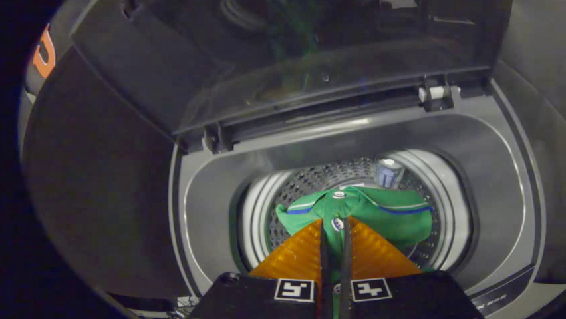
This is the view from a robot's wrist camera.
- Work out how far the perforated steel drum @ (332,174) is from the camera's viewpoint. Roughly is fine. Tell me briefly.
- 239 millimetres.
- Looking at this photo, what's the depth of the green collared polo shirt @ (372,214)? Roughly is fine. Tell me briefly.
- Approximately 139 millimetres.
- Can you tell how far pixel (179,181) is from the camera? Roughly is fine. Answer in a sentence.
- That's 242 millimetres.
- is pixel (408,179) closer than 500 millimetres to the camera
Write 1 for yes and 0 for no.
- 1
